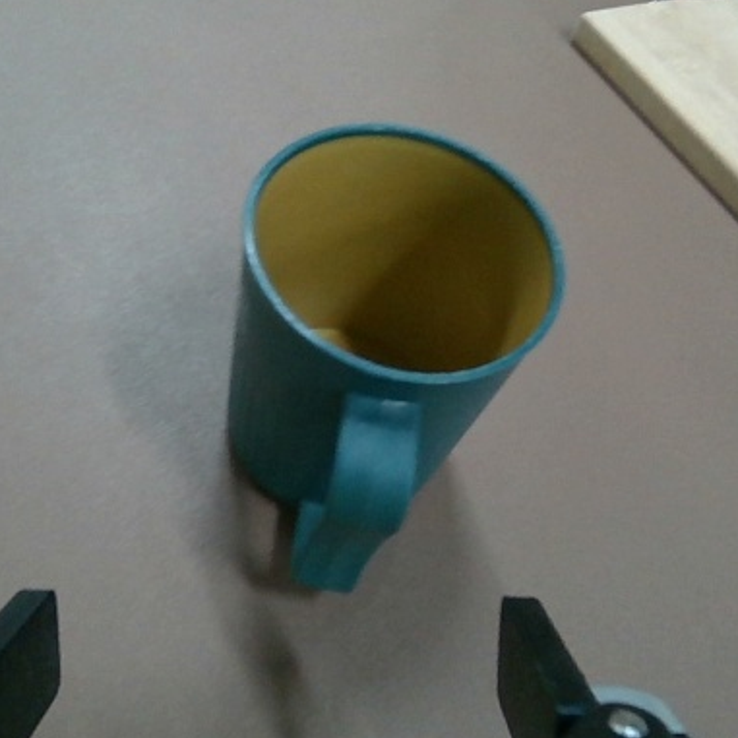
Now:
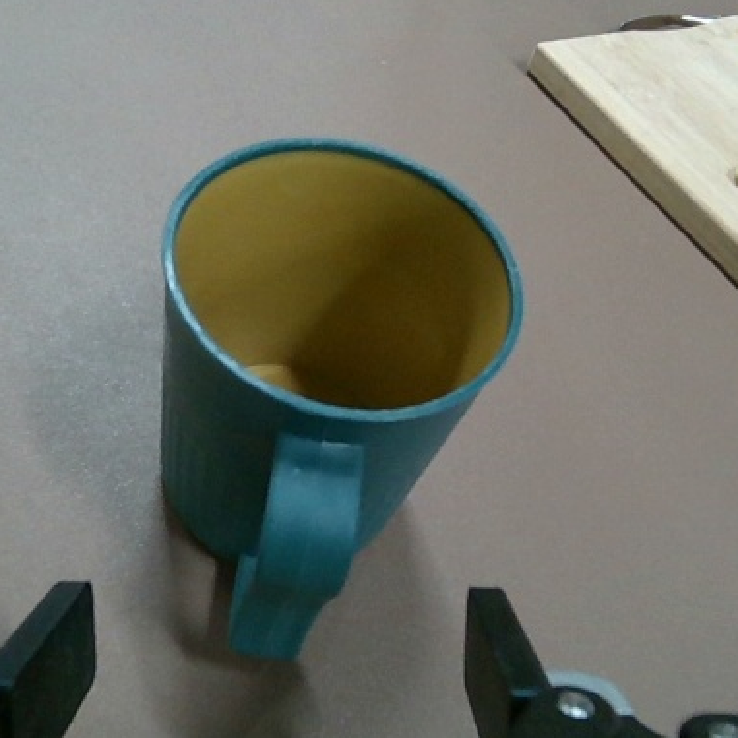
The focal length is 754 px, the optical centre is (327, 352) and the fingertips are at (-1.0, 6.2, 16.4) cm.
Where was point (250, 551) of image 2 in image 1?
[314, 496]
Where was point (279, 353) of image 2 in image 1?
[342, 318]
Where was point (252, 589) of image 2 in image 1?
[320, 528]
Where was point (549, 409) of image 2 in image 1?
[587, 375]
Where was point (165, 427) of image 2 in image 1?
[236, 383]
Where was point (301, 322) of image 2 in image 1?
[361, 291]
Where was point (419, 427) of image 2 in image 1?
[467, 389]
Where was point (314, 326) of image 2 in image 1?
[372, 294]
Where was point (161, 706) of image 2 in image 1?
[231, 630]
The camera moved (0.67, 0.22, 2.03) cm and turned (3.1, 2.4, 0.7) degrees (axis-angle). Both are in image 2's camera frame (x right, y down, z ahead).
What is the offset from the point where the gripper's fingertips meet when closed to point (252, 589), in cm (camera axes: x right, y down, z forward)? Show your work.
Same point in image 1: (320, 528)
Lens distortion: small
Without the rotation = (320, 528) rotated by (-3.1, -2.4, -0.7) degrees = (290, 572)
Shift in x = 290 − 252 = 38 px
Pixels from centre = 290 − 327 = -37 px
Depth = (focal length × move right − pixels from centre × move ahead) ÷ shift = (754 × 0.67 − (-37) × 2.03) ÷ 38 = (505.18 − (-75.11)) ÷ 38 = 580.29 ÷ 38 = 15.3 cm
Right of the camera = (x − centre x) × depth ÷ focal length = (252 − 327) × 15.3 ÷ 754 = -1.5 cm
Down from the camera = (y − centre y) × depth ÷ focal length = (589 − 352) × 15.3 ÷ 754 = 4.8 cm
Offset = (right, down, depth) − fingertips = (-1.5, 4.8, 15.3) − (-1.0, 6.2, 16.4) = (-0.5, -1.4, -1.1) cm
Between the fingers? maybe
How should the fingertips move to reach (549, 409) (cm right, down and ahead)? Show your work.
Same point in image 1: (587, 375)
Lens distortion: small
Without the rotation = (587, 375) rotated by (-3.1, -2.4, -0.7) degrees = (553, 412)
Shift in x = 553 − 549 = 4 px, too small to triangulate
Depth ≈ 27.8 cm
Right of the camera = (x − centre x) × depth ÷ focal length = (549 − 327) × 27.8 ÷ 754 = 8.2 cm
Down from the camera = (y − centre y) × depth ÷ focal length = (409 − 352) × 27.8 ÷ 754 = 2.1 cm
Offset = (right, down, depth) − fingertips = (8.2, 2.1, 27.8) − (-1.0, 6.2, 16.4) = (9.2, -4.1, 11.4) cm
Between the fingers? no
